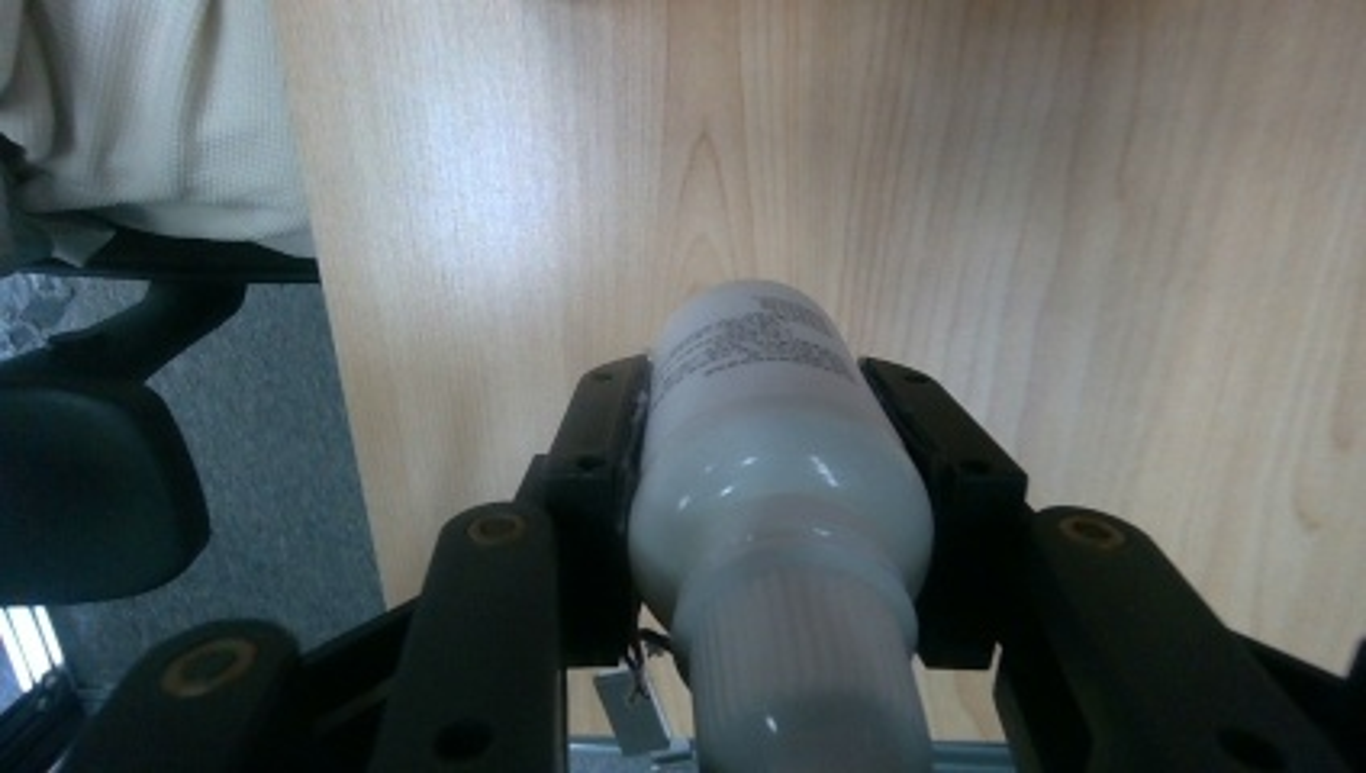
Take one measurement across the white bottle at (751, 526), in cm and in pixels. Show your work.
Physical size ≈ 3.1 cm
Edge pixels: (629, 526), (929, 526)
Size in pixels = 929 - 629 = 300 px
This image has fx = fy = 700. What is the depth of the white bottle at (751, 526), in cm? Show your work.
Depth = focal length · physical size / size in pixels = 700 · 3.1 / 300 = 7.2 cm
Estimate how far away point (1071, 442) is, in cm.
24.5
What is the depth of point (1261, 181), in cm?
21.2
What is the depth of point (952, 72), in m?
0.203
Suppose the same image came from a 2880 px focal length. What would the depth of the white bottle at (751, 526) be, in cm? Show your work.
Depth = focal length · physical size / size in pixels = 2880 · 3.1 / 300 = 29.8 cm
